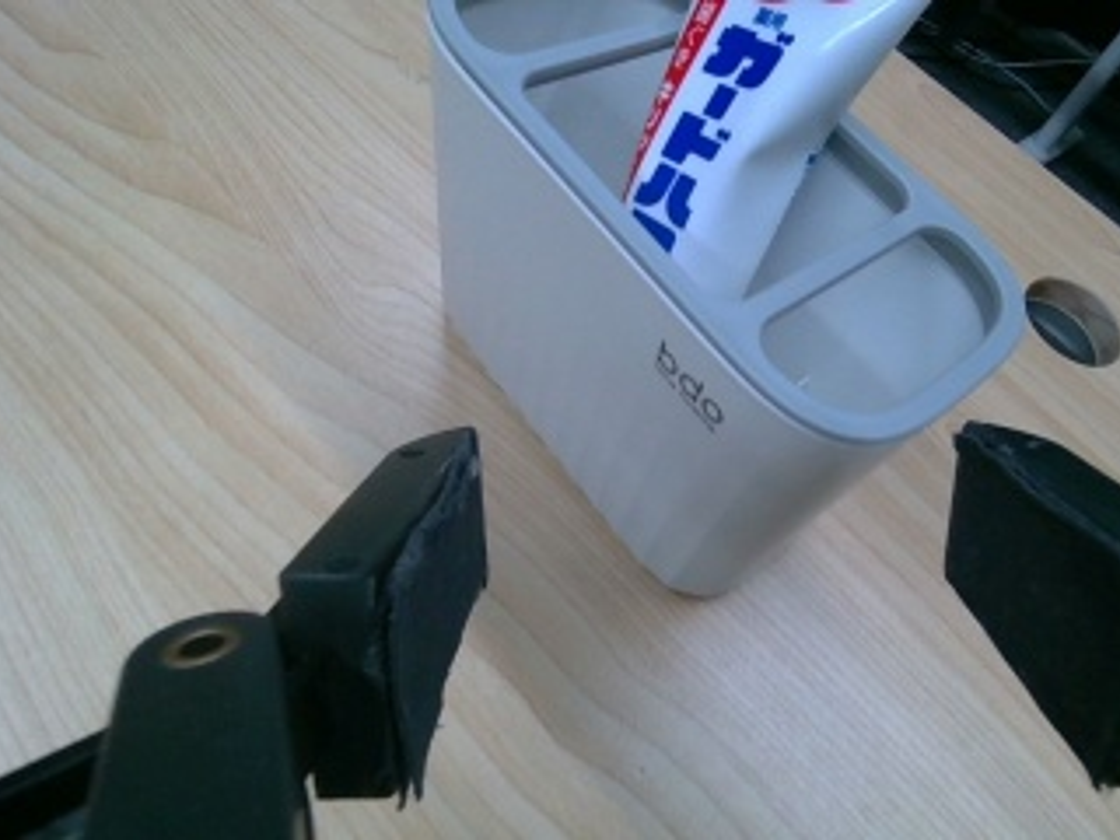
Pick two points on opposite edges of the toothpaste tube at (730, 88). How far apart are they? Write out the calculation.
Physical size ~ 3.9 cm
Endpoints: (674, 53), (821, 147)
Size in the image = sqrt((821 - 674)**2 + (147 - 53)**2) = 174 px
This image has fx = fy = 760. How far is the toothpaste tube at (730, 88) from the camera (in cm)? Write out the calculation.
Depth = focal length * physical size / size in the image = 760 * 3.9 / 174 = 17.0 cm
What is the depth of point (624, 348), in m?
0.172
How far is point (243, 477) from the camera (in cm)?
22.1
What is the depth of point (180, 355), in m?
0.235
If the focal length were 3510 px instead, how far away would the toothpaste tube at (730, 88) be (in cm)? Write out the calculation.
Depth = focal length * physical size / size in the image = 3510 * 3.9 / 174 = 78.7 cm
